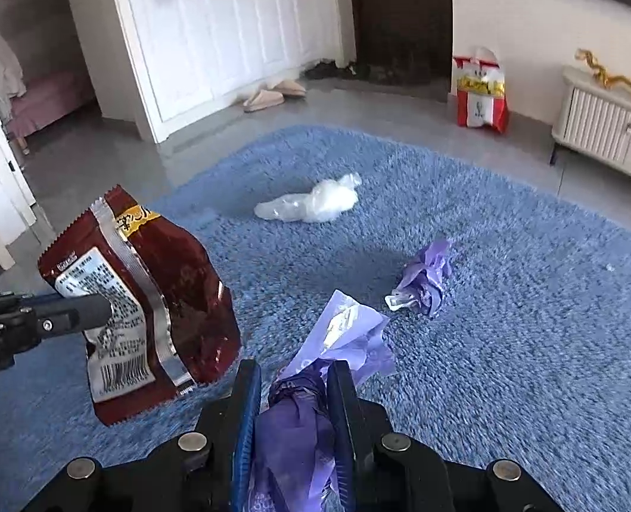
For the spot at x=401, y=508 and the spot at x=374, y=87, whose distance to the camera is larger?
The spot at x=374, y=87
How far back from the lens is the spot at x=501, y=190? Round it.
35 cm
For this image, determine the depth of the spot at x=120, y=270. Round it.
17 cm
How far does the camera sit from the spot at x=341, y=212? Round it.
32 cm
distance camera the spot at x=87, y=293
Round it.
17 cm
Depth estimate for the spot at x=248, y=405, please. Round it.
9 cm
